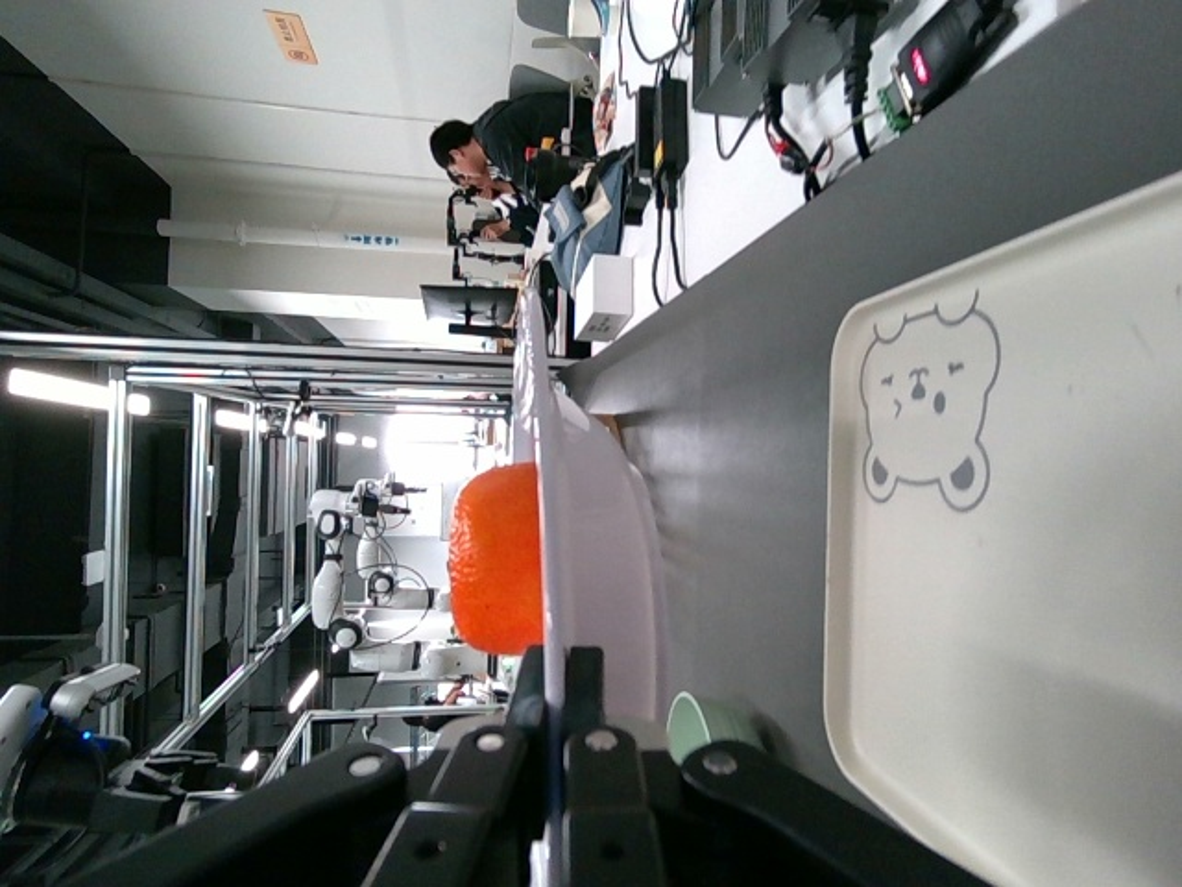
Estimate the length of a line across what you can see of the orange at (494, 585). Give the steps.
True span: about 5.9 cm
Endpoints: (491, 469), (497, 654)
Span in the image = sqrt((497 - 491)^2 + (654 - 469)^2) = 185 px
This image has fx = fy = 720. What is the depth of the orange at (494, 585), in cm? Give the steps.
Distance = focal length * true span / span in the image = 720 * 5.9 / 185 = 23.0 cm
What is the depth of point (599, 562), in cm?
17.6
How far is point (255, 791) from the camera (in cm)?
10.4
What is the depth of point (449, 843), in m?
0.087
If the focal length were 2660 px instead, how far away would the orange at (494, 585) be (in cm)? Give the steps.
Distance = focal length * true span / span in the image = 2660 * 5.9 / 185 = 84.8 cm
